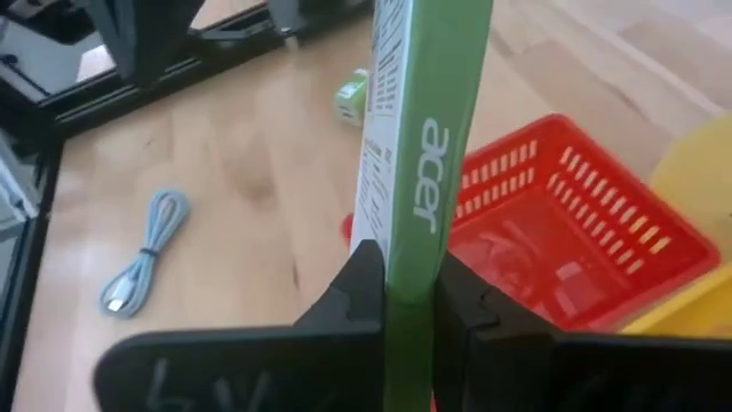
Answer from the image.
Question: how far between the point at (55, 192) and the point at (174, 239)
I need it in cm. Return JSON.
Answer: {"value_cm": 18.5}

Question: Which sits closer to the camera, the point at (55, 192) or the point at (496, 185), in this frame? Return JSON.
Answer: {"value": "point at (496, 185)"}

Question: What's the range from the camera to the point at (174, 239), in cm? Return JSON.
Answer: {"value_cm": 32.1}

Question: Is it the case that the point at (707, 325) is closer to the camera than the point at (244, 321)? Return JSON.
Answer: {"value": true}

